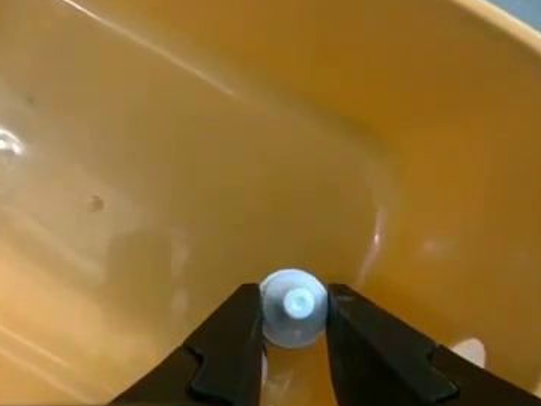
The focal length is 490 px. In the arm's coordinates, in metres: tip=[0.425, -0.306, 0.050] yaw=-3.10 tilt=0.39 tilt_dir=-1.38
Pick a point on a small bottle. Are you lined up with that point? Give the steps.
Small bottle: pixel (292, 309)
Going straight down, the gripper lands at: (298, 301)
Gap right in the picture ≈ -0.002 m
Gap up in the picture ≈ -0.001 m
Picture right, in the arm's axes = (cos(yaw), sin(yaw)) = (cos(-3.10), sin(-3.10)) = (-0.999, -0.042)
Picture up, in the arm's axes = (-sin(yaw), cos(yaw)) = (0.042, -0.999)
Move = gap right × picture right + gap up × picture up = -0.002 × (-0.999, -0.042) + (-0.001) × (0.042, -0.999) = (0.002, 0.001) m
Goal = tip + move = (0.425, -0.306) + (0.002, 0.001) = (0.427, -0.305) m
Distance to move = √(0.002² + 0.001²) = 0.002 m
Lined up (within 0.02 m)? 0.002 < 0.02, so yes
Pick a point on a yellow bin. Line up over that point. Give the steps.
Yellow bin: pixel (484, 143)
Going straight down, the gripper lands at: (298, 301)
Gap right in the picture ≈ 0.043 m
Gap up in the picture ≈ 0.036 m
Picture right, in the arm's axes = (cos(yaw), sin(yaw)) = (cos(-3.10), sin(-3.10)) = (-0.999, -0.042)
Picture up, in the arm's axes = (-sin(yaw), cos(yaw)) = (0.042, -0.999)
Move = gap right × picture right + gap up × picture up = 0.043 × (-0.999, -0.042) + 0.036 × (0.042, -0.999) = (-0.041, -0.038) m
Goal = tip + move = (0.425, -0.306) + (-0.041, -0.038) = (0.384, -0.344) m
Distance to move = √((-0.041)² + (-0.038)²) = 0.056 m
Lined up to begin with (within 0.02 m)? 0.056 ≥ 0.02, so no
